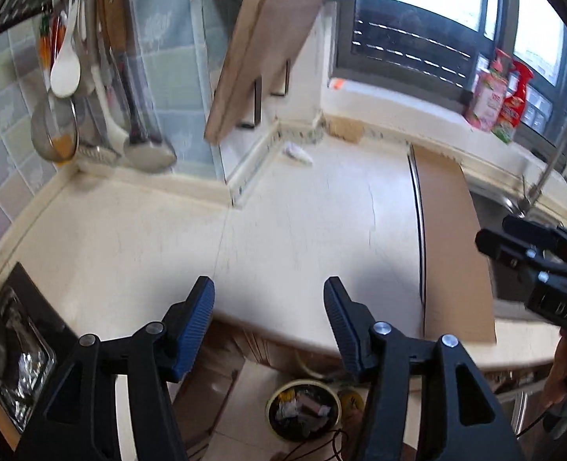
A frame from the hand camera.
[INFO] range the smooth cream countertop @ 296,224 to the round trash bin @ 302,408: 799 millimeters
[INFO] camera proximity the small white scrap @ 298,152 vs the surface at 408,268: the surface at 408,268
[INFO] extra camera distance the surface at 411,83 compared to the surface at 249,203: 143 millimeters
